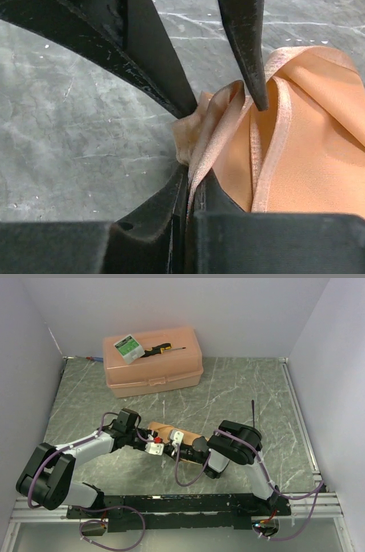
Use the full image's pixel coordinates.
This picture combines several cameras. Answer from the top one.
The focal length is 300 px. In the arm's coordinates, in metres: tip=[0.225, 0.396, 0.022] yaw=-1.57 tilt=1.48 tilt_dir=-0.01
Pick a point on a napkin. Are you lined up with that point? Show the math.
Napkin: at (322, 163)
Where the gripper would land if it went straight down: (196, 171)
Offset right in the image ~ 0.068 m
Offset up in the image ~ 0.008 m
Image right, in the arm's axes = (cos(yaw), sin(yaw)) = (cos(-1.57), sin(-1.57)) = (0.001, -1.000)
Image up, in the arm's axes = (-sin(yaw), cos(yaw)) = (1.000, 0.001)
Move = offset right * image right + offset up * image up = 0.068 * (0.001, -1.000) + 0.008 * (1.000, 0.001) = (0.008, -0.068) m
Goal = tip + move = (0.225, 0.396) + (0.008, -0.068) = (0.233, 0.328) m
Distance to move = sqrt(0.008**2 + (-0.068)**2) = 0.068 m
Lined up (within 0.02 m)? 0.068 >= 0.02, so no
